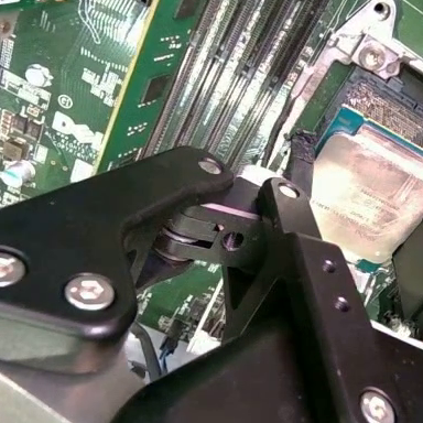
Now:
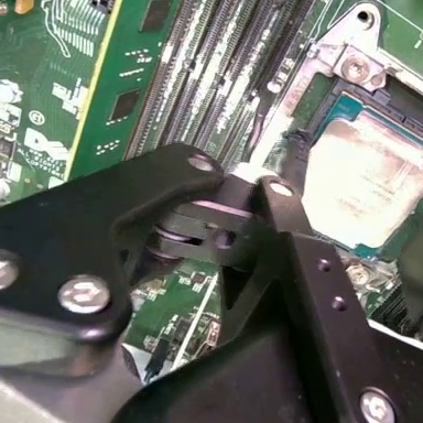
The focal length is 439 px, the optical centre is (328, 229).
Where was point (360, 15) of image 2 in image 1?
[377, 7]
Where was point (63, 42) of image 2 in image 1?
[94, 29]
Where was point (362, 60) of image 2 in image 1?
[379, 48]
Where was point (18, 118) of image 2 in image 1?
[47, 102]
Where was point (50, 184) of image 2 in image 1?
[75, 167]
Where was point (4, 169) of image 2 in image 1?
[31, 151]
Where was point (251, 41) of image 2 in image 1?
[275, 29]
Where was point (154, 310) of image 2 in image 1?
[170, 290]
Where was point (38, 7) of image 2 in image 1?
out of view
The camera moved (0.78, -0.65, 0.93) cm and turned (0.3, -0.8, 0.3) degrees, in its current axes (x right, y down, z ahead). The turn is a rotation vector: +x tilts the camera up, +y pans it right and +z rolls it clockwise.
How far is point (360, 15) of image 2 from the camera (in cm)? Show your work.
Same point in image 1: (377, 7)
Lens distortion: small
Without the rotation = (377, 7) rotated by (-0.3, 0.8, -0.3) degrees = (382, 9)
Parallax in x = 382 - 360 = 22 px
Pixels from centre = 382 - 328 = 54 px
Depth = (focal length · move right - pixels from centre · move ahead) / parallax = (439 · 0.78 - 54 · 0.93) / 22 = (342.42 - 50.22) / 22 = 292.2 / 22 = 13.3 cm
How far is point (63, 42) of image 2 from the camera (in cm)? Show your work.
Same point in image 1: (94, 29)
Lens distortion: too large to triangulate
Estimated depth ≈ 13.9 cm
